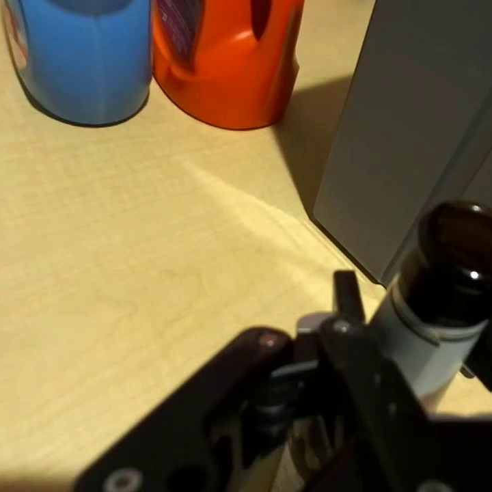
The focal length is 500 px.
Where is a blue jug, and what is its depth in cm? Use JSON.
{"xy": [80, 43], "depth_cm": 37.1}
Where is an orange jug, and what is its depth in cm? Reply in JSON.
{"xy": [223, 39], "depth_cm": 43.7}
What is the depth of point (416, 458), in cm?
7.7
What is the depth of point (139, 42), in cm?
40.1
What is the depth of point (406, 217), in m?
0.350
